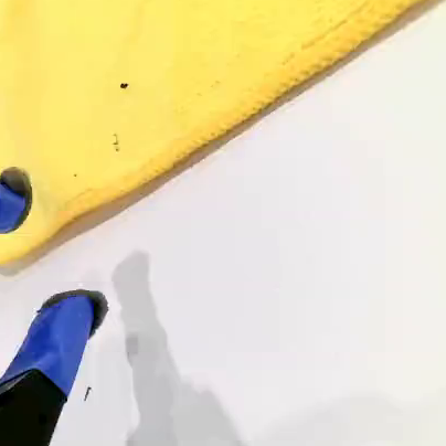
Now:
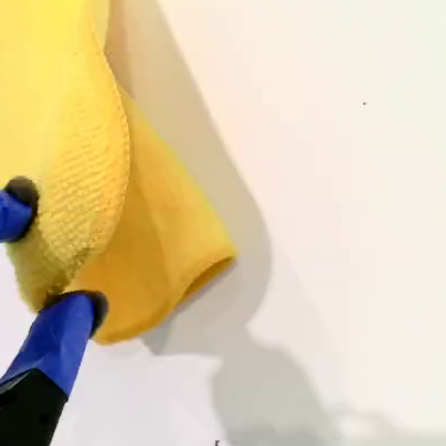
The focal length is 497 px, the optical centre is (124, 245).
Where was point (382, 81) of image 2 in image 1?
out of view
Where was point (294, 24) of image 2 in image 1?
out of view
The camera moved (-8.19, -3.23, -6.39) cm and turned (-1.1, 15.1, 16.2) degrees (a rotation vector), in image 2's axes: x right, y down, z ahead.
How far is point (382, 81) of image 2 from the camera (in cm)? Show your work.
In image 1: out of view, so can't triangulate
Estimated depth ≈ 17.2 cm
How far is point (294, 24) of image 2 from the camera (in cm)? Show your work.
In image 1: out of view, so can't triangulate
Estimated depth ≈ 18.7 cm
